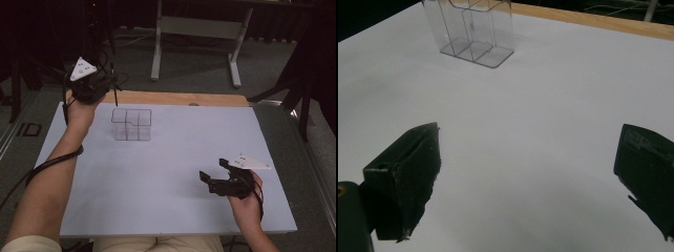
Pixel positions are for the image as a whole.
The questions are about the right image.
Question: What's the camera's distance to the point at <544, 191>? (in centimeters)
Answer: 21.0

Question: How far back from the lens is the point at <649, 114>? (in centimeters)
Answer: 25.7

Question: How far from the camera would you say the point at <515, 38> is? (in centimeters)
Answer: 40.5

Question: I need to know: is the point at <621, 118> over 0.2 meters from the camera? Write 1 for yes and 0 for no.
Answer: 1

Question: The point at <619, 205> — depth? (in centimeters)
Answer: 19.5

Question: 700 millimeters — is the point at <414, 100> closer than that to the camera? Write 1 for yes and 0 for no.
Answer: 1

